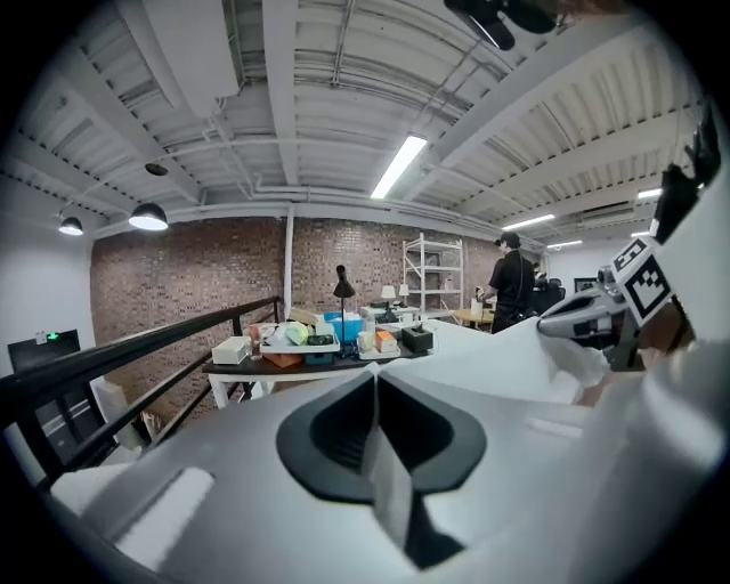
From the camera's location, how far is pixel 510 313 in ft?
4.261

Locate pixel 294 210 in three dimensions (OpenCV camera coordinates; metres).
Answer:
(-1.295, -1.350, 2.734)

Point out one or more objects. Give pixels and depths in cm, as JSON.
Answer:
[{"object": "standing person", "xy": [510, 280], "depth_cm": 128.6}, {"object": "cluttered table", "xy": [332, 343], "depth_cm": 83.7}]

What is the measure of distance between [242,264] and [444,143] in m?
3.448

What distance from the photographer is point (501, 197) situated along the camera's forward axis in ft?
8.290

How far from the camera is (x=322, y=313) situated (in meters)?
2.886

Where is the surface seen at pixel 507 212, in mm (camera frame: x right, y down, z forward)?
(3560, -1940, 3562)

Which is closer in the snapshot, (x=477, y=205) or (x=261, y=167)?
(x=261, y=167)

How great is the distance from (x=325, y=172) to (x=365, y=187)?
797 mm

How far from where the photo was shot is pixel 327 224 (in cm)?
294.0

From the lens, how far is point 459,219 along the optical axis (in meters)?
3.405

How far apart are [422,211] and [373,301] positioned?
1.968 m

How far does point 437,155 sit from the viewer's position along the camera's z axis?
1.800 m

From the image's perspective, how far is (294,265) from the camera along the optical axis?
2769mm

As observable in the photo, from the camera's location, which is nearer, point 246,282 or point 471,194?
point 246,282

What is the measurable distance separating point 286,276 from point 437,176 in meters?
2.682

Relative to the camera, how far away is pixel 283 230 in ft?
8.924

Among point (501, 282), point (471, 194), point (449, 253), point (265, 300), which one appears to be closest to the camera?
point (501, 282)
